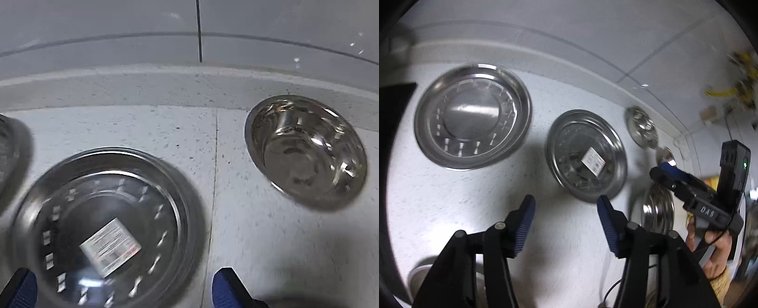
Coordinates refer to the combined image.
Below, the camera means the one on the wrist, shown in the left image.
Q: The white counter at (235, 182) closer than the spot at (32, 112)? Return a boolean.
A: true
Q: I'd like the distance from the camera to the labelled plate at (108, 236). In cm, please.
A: roughly 23.6 cm
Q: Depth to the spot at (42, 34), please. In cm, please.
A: roughly 29.2 cm
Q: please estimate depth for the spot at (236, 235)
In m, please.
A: roughly 0.241 m
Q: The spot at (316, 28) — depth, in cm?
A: roughly 26.6 cm
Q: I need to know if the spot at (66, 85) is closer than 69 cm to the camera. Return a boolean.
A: true
